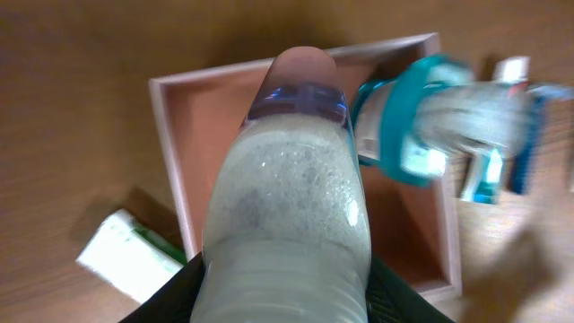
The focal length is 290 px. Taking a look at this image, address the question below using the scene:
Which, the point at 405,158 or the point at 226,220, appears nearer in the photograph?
the point at 226,220

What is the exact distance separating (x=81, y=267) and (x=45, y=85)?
0.621 ft

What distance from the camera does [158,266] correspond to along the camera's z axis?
0.277 meters

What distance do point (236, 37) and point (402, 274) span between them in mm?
272

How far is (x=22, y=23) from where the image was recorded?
0.278 metres

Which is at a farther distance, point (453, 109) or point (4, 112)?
point (4, 112)

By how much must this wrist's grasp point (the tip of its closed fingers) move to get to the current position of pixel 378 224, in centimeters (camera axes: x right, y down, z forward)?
(9.7, 3.4, 21.7)

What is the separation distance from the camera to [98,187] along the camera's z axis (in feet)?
0.972

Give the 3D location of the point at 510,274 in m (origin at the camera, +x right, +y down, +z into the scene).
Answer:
(0.249, 0.127, 0.325)

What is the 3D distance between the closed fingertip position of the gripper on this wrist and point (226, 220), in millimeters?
30

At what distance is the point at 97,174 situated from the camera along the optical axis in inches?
11.62

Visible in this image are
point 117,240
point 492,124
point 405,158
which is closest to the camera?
point 492,124

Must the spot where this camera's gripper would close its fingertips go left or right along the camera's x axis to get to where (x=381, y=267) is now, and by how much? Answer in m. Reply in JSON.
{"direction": "right", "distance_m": 0.026}

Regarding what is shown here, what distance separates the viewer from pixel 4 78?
0.282m

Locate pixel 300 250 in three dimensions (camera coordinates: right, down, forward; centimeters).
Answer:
(0.3, 2.2, 7.1)

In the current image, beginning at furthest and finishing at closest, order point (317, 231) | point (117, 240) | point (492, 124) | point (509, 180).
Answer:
point (509, 180) > point (117, 240) > point (492, 124) > point (317, 231)

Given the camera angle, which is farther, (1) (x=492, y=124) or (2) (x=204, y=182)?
(2) (x=204, y=182)

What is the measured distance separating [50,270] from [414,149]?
0.371m

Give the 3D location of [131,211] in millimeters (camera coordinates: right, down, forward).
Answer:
(-164, 51, 300)

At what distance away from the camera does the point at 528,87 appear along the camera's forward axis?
0.303m

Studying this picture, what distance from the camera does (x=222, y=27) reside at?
0.287 m

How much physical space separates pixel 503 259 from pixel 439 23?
0.266 metres

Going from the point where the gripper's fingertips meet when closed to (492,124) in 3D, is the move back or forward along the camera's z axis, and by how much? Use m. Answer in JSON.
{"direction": "forward", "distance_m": 0.029}

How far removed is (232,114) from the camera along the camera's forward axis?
293 mm

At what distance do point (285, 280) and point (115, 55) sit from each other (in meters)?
0.308

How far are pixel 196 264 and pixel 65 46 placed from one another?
314 mm

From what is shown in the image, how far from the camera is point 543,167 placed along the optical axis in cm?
31.3
